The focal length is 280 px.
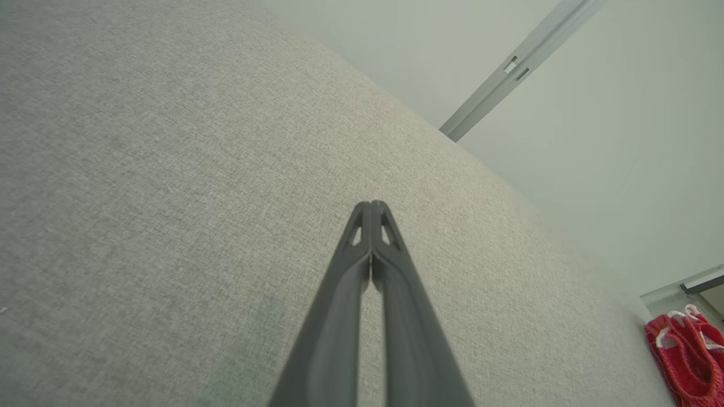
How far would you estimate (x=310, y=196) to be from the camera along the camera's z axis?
194 millimetres

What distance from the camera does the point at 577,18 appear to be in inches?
21.82

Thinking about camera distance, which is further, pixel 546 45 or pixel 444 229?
pixel 546 45

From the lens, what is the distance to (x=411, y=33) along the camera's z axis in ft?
2.063

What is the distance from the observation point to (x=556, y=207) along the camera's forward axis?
83.6 centimetres

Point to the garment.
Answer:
(686, 356)

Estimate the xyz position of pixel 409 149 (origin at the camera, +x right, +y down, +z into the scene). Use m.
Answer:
(0.053, -0.050, 0.316)

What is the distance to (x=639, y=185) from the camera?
0.745 metres

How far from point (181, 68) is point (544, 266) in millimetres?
417

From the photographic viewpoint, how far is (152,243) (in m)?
0.130

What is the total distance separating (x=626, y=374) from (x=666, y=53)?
2.223 ft

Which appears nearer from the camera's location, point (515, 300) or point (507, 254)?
point (515, 300)

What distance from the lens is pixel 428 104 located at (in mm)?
722

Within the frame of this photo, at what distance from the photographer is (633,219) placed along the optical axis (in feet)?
2.652

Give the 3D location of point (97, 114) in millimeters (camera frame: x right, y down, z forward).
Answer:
(-151, -44, 148)

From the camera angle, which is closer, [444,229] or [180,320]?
[180,320]

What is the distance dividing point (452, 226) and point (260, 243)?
18.2 cm

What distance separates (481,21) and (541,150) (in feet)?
1.236
